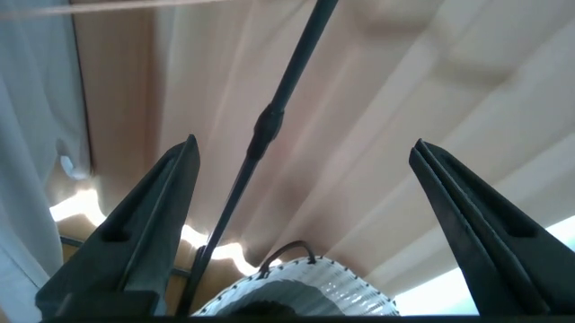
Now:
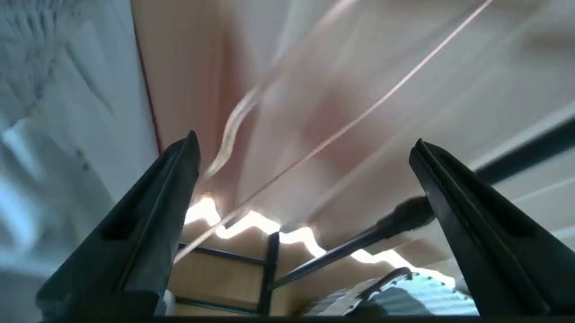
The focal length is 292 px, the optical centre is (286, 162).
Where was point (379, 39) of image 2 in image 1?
[264, 23]
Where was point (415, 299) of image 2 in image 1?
[329, 299]
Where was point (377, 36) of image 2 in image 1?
[263, 20]
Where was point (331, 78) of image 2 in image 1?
[233, 60]
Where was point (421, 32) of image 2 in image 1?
[295, 19]
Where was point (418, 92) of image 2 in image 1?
[307, 78]
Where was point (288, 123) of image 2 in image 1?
[204, 109]
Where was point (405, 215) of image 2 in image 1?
[259, 131]
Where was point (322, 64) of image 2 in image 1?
[223, 45]
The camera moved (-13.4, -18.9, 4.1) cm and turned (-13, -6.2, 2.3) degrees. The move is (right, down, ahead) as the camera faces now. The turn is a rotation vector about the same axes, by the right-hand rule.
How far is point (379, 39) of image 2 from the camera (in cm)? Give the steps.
Same point in image 1: (264, 23)
Lens distortion: small
Without the rotation = (264, 23) rotated by (13, 6.2, -2.3) degrees = (287, -69)
Parallax in y = -69 - 39 = -108 px
Pixels from centre = -69 - 162 = -231 px
Depth = (focal length * move down - pixels from centre * move ahead) / parallax = (292 * (-18.9) - (-231) * 4.1) / (-108) = (-5518.8 - (-947.1)) / (-108) = -4571.7 / (-108) = 42.3 cm
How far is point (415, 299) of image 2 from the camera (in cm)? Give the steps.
Same point in image 1: (329, 299)
Lens distortion: small
Without the rotation = (329, 299) rotated by (13, 6.2, -2.3) degrees = (362, 225)
Parallax in y = 225 - 299 = -74 px
Pixels from centre = 225 - 162 = 63 px
Depth = (focal length * move down - pixels from centre * move ahead) / parallax = (292 * (-18.9) - 63 * 4.1) / (-74) = (-5518.8 - 258.3) / (-74) = -5777.1 / (-74) = 78.1 cm
